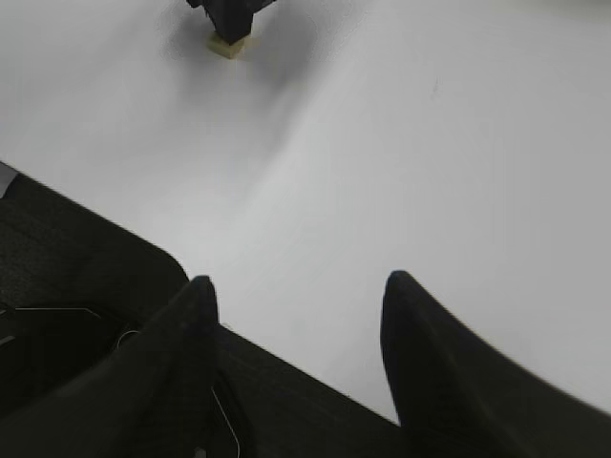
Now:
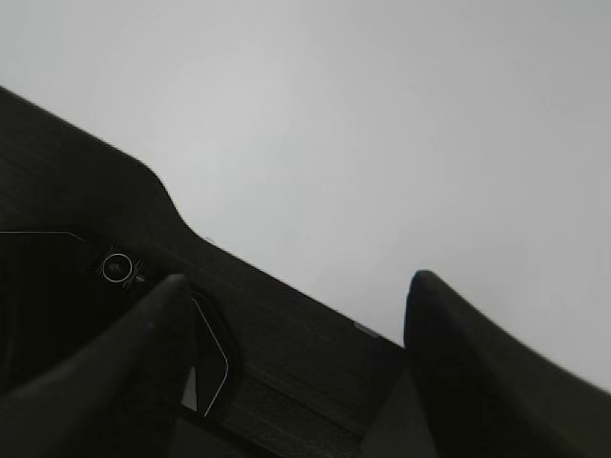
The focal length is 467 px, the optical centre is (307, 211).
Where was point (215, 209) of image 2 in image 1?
[230, 295]
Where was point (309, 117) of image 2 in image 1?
[317, 209]
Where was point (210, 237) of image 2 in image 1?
[225, 322]
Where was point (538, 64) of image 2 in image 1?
[526, 158]
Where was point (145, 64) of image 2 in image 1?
[171, 164]
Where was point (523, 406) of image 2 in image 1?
on the gripper
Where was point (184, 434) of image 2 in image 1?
out of view
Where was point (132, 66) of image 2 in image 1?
[159, 166]
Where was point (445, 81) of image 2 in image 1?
[441, 175]
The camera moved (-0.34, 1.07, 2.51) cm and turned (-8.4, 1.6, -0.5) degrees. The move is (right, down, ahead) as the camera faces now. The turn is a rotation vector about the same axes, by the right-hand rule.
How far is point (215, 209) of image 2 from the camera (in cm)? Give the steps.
In image 1: (230, 295)
Lens distortion: small
Without the rotation = (230, 295) rotated by (8.4, -1.6, 0.5) degrees = (217, 225)
Parallax in y = 225 - 209 = 16 px
Pixels from centre = 225 - 211 = 14 px
Depth = (focal length * move down - pixels from centre * move ahead) / parallax = (467 * 1.07 - 14 * 2.51) / 16 = (499.69 - 35.14) / 16 = 464.55 / 16 = 29.0 cm
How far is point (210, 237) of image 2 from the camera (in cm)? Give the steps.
In image 1: (225, 322)
Lens distortion: small
Without the rotation = (225, 322) rotated by (8.4, -1.6, 0.5) degrees = (213, 251)
Parallax in y = 251 - 237 = 14 px
Pixels from centre = 251 - 211 = 40 px
Depth = (focal length * move down - pixels from centre * move ahead) / parallax = (467 * 1.07 - 40 * 2.51) / 14 = (499.69 - 100.4) / 14 = 399.29 / 14 = 28.5 cm
